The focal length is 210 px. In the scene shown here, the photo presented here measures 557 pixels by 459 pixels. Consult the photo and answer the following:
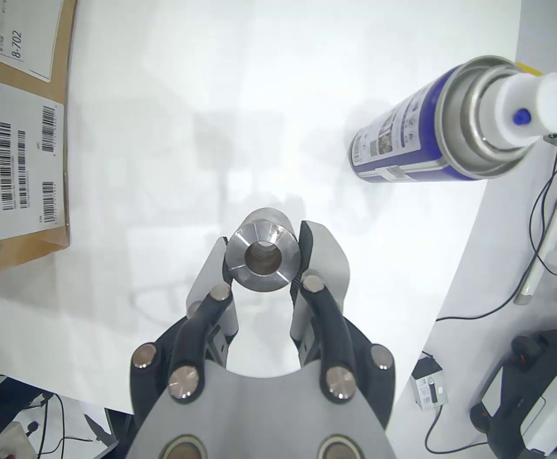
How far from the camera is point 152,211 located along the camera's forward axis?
0.178m

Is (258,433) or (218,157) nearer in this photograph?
(258,433)

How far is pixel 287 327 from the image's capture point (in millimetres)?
198

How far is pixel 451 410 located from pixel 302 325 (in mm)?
1554

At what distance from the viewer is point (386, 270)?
7.27 inches

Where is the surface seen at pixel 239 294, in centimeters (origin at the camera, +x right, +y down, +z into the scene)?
(-3.1, 6.3, 19.3)

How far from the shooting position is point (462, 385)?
3.069ft

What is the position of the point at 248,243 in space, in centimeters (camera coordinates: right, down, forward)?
(-1.2, 0.9, 10.0)

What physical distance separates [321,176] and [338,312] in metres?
0.117

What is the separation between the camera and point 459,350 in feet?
2.935

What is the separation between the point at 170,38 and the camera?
14.7 cm

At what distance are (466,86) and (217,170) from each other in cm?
15.2

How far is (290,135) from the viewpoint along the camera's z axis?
16.1 cm

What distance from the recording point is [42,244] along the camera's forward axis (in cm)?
16.3

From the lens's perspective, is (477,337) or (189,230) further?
(477,337)

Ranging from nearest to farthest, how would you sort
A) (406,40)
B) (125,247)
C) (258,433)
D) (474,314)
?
(258,433) < (406,40) < (125,247) < (474,314)

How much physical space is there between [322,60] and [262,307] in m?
0.209
